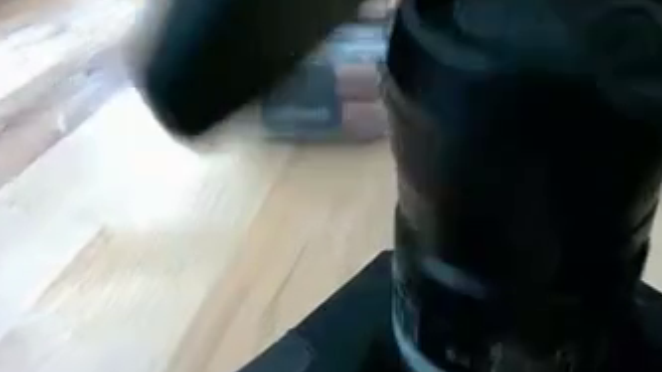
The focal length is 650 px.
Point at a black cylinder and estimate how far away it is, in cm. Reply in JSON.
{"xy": [537, 28], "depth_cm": 5.7}
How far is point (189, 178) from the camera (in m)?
0.231
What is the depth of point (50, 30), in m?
0.343
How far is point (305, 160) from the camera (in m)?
0.243
